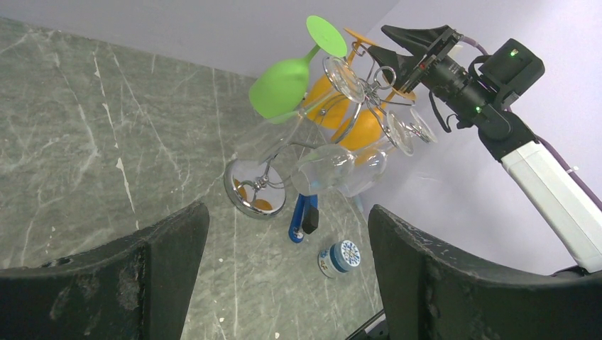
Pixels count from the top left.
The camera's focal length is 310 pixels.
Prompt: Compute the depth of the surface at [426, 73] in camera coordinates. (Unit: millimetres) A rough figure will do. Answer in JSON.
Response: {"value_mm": 477}

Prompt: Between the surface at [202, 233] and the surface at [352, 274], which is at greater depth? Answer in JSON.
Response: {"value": "surface at [352, 274]"}

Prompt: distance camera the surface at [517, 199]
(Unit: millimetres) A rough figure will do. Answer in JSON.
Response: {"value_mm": 685}

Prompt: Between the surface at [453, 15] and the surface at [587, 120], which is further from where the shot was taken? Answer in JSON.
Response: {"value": "surface at [453, 15]"}

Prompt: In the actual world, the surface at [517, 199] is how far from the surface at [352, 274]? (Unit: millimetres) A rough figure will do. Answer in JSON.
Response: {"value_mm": 410}

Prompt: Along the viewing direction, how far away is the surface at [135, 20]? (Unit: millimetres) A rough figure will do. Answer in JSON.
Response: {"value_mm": 596}

